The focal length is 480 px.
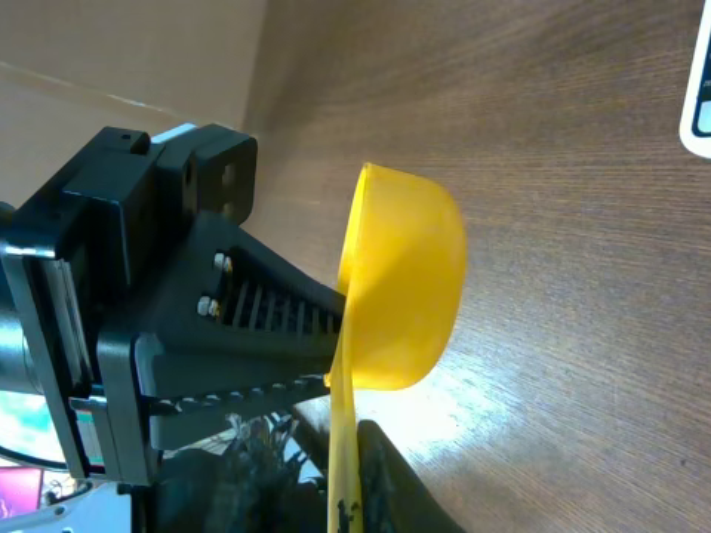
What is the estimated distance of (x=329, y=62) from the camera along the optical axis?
562 millimetres

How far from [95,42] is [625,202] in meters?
0.772

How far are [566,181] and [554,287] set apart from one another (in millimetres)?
59

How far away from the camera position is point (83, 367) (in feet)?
0.397

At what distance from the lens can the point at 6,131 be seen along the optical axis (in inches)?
26.26

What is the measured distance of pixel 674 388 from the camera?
212 millimetres

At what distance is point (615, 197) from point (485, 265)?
0.086 metres

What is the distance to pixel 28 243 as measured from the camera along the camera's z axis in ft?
0.314

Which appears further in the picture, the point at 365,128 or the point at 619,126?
the point at 365,128

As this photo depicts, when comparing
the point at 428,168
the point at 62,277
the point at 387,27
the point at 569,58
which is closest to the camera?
the point at 62,277

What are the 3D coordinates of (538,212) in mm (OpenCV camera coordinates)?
(104, -31, 284)

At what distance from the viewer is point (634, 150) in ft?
0.795

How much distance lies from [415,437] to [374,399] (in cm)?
5.7

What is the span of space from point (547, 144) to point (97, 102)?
2.293 feet

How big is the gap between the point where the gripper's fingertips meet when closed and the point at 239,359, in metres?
0.040

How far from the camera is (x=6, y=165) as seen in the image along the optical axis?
2.209 ft

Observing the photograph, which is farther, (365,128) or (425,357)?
(365,128)

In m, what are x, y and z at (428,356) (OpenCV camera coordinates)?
(0.019, 0.024, 0.129)

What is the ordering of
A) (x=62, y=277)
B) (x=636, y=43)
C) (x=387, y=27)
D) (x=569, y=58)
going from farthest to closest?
1. (x=387, y=27)
2. (x=569, y=58)
3. (x=636, y=43)
4. (x=62, y=277)

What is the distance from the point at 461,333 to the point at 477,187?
0.098 m

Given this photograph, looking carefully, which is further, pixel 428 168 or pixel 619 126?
pixel 428 168

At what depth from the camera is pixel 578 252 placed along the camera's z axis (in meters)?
0.259

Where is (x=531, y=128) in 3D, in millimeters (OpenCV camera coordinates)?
(105, -83, 298)

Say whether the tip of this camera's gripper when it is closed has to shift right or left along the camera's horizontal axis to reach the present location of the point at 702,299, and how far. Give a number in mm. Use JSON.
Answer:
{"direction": "right", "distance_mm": 151}

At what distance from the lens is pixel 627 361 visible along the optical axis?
230 millimetres

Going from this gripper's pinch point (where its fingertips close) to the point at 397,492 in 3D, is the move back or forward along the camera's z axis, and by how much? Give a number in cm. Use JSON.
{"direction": "back", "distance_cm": 3.0}

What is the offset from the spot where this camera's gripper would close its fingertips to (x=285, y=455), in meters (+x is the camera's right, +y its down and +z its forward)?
(-0.054, 0.132, 0.326)
